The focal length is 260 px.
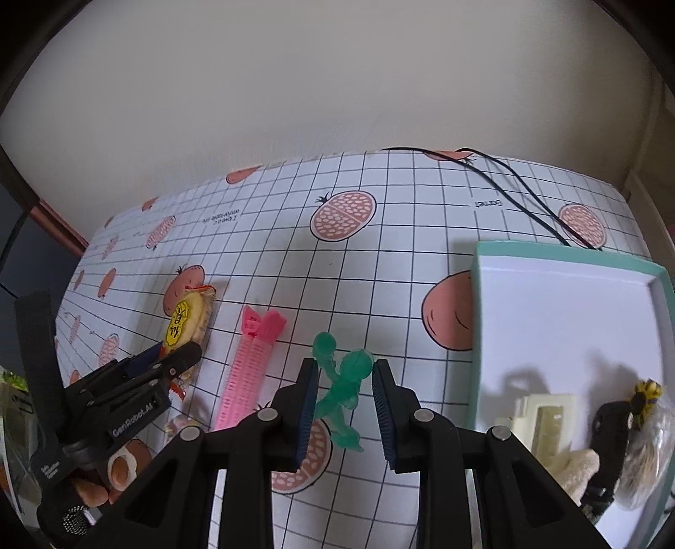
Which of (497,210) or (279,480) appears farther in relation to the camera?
(497,210)

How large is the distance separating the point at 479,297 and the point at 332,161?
0.243m

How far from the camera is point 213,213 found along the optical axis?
1.035 ft

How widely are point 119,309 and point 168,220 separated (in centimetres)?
17.2

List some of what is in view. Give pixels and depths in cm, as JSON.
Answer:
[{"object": "green figurine", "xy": [344, 387], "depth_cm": 12.2}]

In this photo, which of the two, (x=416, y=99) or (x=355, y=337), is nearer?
(x=355, y=337)

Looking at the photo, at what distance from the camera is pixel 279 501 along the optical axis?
135mm

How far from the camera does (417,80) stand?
0.234 m

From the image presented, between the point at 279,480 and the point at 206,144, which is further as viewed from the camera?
the point at 206,144

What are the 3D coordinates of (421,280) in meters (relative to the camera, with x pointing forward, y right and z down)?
(0.189, 0.062, -0.011)

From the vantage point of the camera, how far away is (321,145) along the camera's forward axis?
1.166 ft

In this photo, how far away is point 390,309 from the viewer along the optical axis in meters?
0.185

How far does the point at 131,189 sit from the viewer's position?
48.4 centimetres

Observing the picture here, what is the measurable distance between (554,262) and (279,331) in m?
0.229

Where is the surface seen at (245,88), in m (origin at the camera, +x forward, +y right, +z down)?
(0.276, -0.143, -0.309)

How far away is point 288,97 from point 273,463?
41.0cm

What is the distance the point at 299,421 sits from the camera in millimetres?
73

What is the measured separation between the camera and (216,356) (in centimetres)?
20.6
